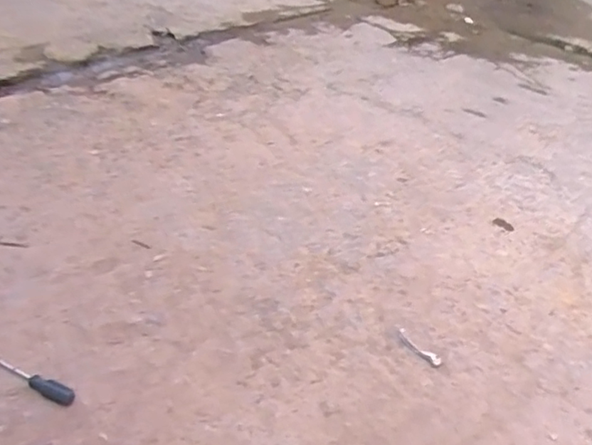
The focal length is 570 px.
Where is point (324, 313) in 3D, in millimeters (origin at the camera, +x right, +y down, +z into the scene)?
(68, 212, 1322)

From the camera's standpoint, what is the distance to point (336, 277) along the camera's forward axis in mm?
1440

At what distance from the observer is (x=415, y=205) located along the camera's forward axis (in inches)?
67.49

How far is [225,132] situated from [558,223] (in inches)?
45.91

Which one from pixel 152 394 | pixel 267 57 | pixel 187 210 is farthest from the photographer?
pixel 267 57

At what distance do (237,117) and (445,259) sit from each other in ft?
3.30

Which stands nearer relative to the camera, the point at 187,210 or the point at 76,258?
the point at 76,258

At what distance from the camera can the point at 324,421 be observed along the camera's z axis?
3.561 feet

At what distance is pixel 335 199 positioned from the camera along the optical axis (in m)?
1.71

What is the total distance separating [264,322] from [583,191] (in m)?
1.22

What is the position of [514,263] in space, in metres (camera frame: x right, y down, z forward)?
(0.597, 0.111, 1.516)

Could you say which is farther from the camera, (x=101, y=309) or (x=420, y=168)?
(x=420, y=168)

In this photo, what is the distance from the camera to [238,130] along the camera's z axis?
206.1 cm

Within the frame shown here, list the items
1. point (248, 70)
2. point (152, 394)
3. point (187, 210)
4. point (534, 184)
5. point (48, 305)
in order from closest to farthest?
1. point (152, 394)
2. point (48, 305)
3. point (187, 210)
4. point (534, 184)
5. point (248, 70)

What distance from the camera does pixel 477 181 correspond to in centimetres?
184.0

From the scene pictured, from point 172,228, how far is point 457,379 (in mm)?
831

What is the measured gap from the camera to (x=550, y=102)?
243.7 cm

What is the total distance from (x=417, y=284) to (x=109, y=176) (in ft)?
3.21

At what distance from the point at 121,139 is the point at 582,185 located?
5.168 ft

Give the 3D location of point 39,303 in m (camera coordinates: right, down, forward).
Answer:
(-0.572, 0.181, 1.305)

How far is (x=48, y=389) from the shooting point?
1.11 meters

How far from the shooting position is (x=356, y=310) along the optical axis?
52.84 inches

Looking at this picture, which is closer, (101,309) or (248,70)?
(101,309)
